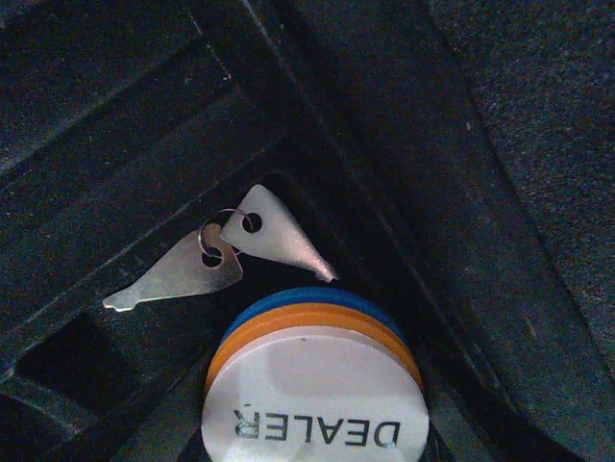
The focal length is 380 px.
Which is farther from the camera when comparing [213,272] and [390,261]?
[213,272]

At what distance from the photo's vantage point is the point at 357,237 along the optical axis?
0.260 feet

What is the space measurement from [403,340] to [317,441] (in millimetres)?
28

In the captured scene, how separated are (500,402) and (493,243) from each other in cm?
3.0

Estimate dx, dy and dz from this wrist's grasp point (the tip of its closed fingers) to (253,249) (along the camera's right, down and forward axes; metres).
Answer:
(-0.015, -0.029, 0.003)

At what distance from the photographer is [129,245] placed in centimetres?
7.6

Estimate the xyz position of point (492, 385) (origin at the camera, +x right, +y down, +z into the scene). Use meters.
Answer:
(0.042, 0.035, 0.085)

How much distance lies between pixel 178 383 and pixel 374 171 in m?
0.06

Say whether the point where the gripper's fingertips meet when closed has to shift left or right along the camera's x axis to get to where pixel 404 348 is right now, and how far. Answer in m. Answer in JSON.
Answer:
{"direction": "right", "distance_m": 0.019}

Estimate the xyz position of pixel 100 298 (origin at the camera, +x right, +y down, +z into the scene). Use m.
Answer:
(-0.043, 0.014, 0.077)

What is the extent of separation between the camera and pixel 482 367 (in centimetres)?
8.2

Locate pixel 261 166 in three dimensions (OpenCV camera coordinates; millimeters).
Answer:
(-10, -13, 78)

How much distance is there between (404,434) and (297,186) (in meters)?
0.06

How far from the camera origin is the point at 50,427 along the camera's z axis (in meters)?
0.10

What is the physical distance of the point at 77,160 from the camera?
0.281 feet

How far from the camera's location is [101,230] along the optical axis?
0.266 ft

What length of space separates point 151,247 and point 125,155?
1.03 inches

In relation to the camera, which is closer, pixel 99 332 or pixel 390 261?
pixel 390 261

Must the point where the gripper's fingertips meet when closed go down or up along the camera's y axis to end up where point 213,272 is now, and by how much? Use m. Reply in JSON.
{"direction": "up", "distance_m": 0.023}

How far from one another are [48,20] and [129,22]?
0.01m

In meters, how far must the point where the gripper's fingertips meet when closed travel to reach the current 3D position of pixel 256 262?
0.03

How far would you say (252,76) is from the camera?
3.07 inches

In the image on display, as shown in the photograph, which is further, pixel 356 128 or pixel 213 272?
pixel 213 272

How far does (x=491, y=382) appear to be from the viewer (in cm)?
8.5

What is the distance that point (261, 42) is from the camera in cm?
6.2
